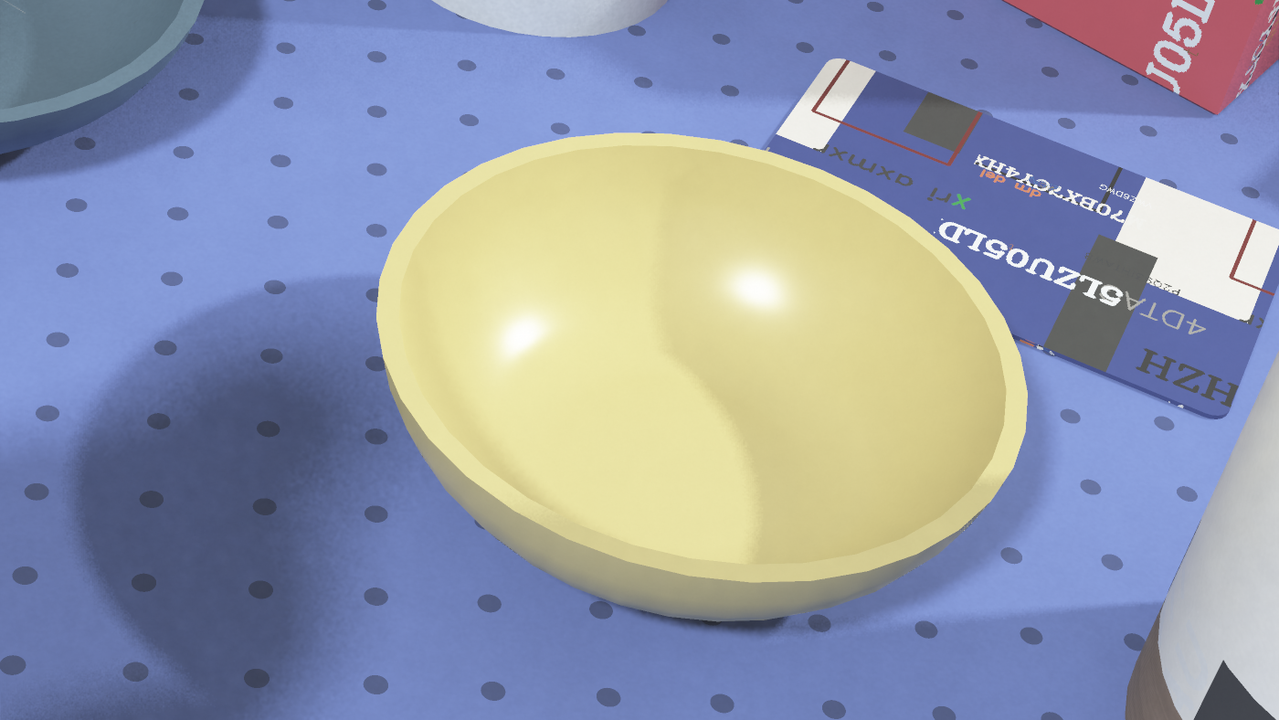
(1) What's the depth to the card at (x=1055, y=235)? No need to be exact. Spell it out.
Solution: Forty-two centimetres
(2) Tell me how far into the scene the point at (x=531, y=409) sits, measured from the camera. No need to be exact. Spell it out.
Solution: Thirty-six centimetres
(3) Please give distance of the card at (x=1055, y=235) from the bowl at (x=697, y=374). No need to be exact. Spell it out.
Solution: Eight centimetres
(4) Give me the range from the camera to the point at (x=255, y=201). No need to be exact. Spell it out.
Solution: Thirty-nine centimetres
